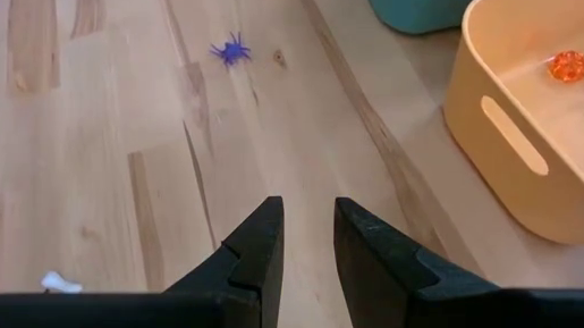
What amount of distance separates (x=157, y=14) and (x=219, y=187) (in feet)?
0.58

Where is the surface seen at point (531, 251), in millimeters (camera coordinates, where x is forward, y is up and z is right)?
(219, -51, 140)

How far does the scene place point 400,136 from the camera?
0.25m

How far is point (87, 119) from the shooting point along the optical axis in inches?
10.60

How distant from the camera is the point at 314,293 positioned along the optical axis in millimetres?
214

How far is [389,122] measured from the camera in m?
0.26

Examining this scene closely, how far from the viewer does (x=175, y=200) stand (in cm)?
24.0

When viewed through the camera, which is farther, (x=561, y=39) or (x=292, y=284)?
(x=561, y=39)

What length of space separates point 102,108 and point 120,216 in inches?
3.55

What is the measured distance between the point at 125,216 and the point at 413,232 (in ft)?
0.60

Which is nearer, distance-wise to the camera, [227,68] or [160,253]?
[160,253]

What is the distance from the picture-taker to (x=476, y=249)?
0.22m

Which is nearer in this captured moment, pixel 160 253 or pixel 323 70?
pixel 160 253

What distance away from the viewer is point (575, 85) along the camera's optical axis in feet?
0.86

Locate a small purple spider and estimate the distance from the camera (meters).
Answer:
(229,50), 0.292 meters

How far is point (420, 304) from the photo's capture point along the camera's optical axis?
5.9cm

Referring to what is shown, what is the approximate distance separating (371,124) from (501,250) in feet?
0.36

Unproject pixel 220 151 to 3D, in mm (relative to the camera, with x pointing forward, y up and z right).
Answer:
(254, 9, -50)
